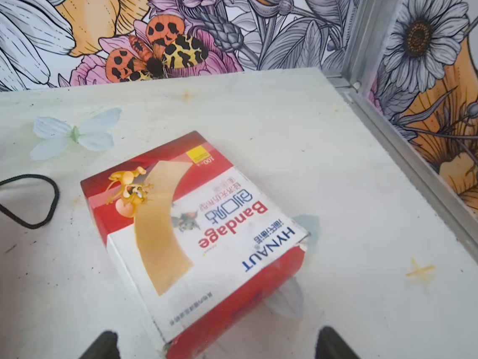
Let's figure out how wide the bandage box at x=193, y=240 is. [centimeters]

10.4cm.

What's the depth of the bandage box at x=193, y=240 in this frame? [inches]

7.0in.

